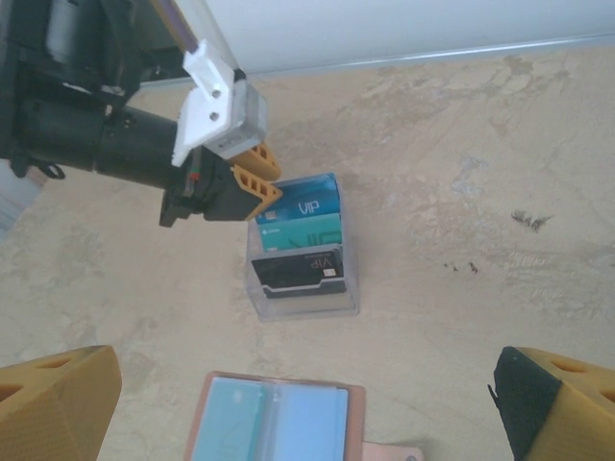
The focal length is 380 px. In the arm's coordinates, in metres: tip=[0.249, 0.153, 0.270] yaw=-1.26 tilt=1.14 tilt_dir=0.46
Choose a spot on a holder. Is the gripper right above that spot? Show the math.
Holder: at (270, 423)
Going straight down, the gripper lands: below the picture
Gap right in the picture ≈ -0.117 m
Gap up in the picture ≈ 0.034 m
Picture right, in the arm's axes = (cos(yaw), sin(yaw)) = (cos(-1.26), sin(-1.26)) = (0.306, -0.952)
Picture up, in the arm's axes = (-sin(yaw), cos(yaw)) = (0.952, 0.306)
Move = gap right × picture right + gap up × picture up = -0.117 × (0.306, -0.952) + 0.034 × (0.952, 0.306) = (-0.003, 0.122) m
New position = tip + move = (0.249, 0.153) + (-0.003, 0.122) = (0.246, 0.275) m
Distance to move = √((-0.003)² + 0.122²) = 0.122 m
Lined up (within 0.02 m)? 0.122 ≥ 0.02, so no
